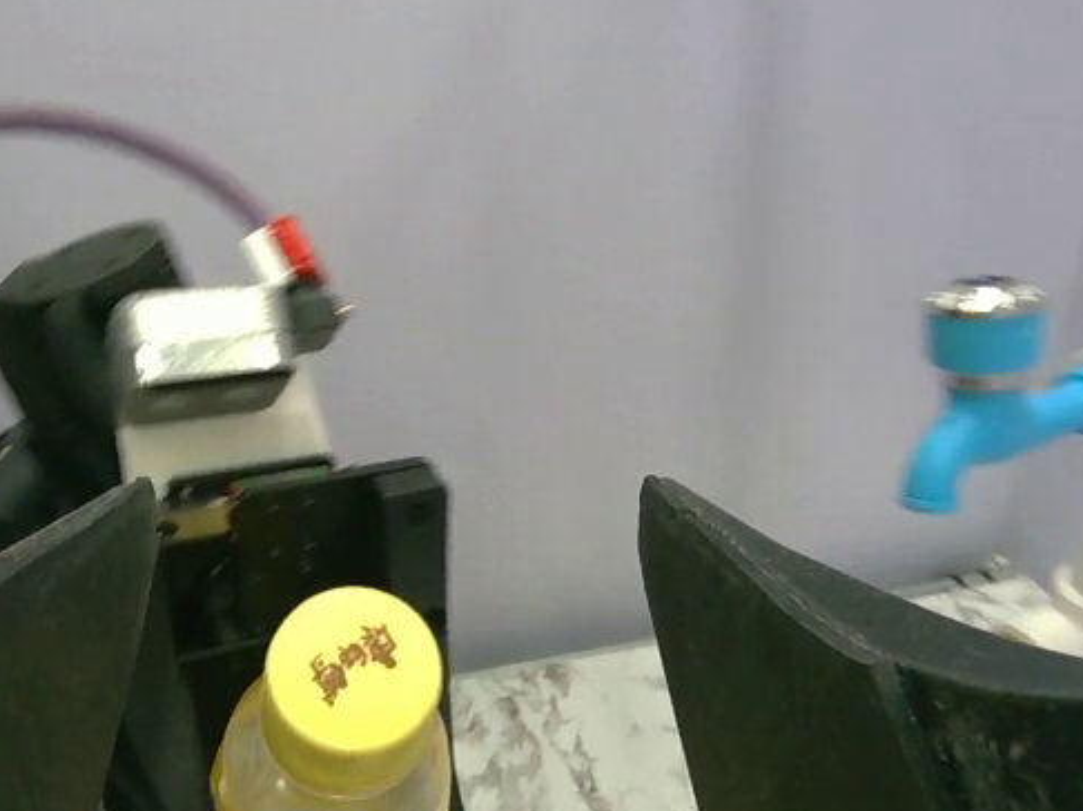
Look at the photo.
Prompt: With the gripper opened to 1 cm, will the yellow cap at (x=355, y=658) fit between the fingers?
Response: no

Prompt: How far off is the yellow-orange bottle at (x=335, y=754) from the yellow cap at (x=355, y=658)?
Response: about 1.6 cm

